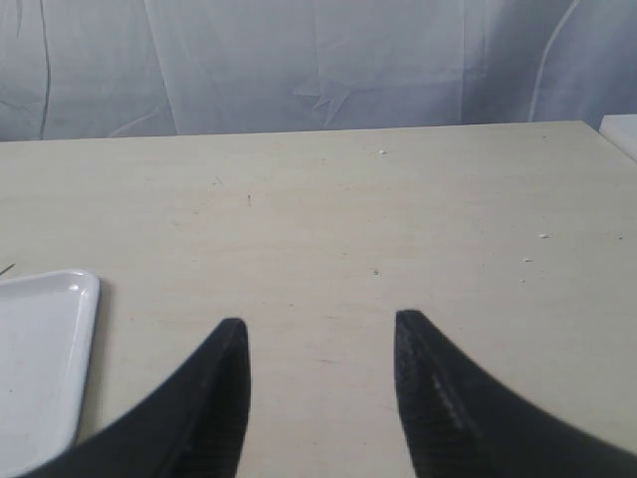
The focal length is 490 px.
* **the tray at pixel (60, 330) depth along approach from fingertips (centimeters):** 22.3
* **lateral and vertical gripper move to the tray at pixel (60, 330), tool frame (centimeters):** left by 19.4, down by 13.7
